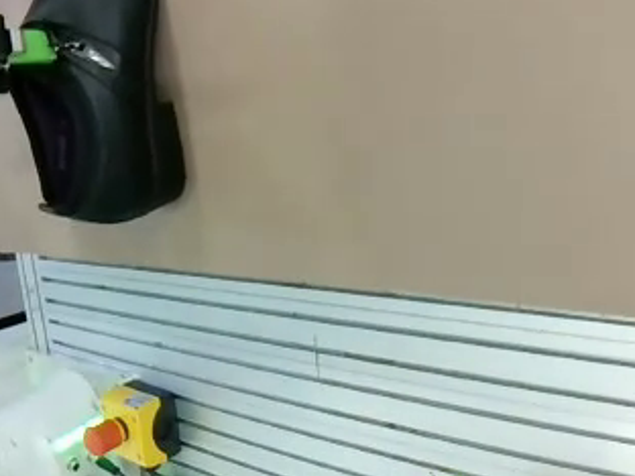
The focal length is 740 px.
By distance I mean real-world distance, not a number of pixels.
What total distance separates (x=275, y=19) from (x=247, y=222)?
14.0cm

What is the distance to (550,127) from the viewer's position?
0.360 m

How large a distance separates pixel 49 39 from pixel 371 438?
1.430 ft

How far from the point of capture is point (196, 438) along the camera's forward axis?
2.673 ft

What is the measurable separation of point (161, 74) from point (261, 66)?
9.6cm

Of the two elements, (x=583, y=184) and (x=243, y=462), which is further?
(x=243, y=462)

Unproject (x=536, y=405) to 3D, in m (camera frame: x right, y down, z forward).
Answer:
(0.171, 0.126, 0.545)

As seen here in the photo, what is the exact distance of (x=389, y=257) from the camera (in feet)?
1.439

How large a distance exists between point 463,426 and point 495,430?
0.030 m

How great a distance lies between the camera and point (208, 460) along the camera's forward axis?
811mm

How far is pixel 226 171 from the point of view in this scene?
50.4 cm

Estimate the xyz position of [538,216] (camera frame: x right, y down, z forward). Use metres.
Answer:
(0.116, -0.012, 0.375)

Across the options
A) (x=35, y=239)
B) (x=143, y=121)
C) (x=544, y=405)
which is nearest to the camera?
(x=143, y=121)

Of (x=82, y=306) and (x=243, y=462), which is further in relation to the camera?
(x=82, y=306)

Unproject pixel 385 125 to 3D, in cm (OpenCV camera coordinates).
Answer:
(4.0, -6.5, 41.9)

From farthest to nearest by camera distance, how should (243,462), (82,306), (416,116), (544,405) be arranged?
(82,306) > (243,462) > (544,405) > (416,116)

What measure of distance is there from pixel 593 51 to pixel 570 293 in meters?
0.124

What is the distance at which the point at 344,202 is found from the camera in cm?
44.8

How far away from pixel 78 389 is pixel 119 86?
1.795ft

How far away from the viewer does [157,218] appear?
559mm

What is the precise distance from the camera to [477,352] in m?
0.569

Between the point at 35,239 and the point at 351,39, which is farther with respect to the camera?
the point at 35,239

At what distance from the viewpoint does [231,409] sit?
0.767 metres
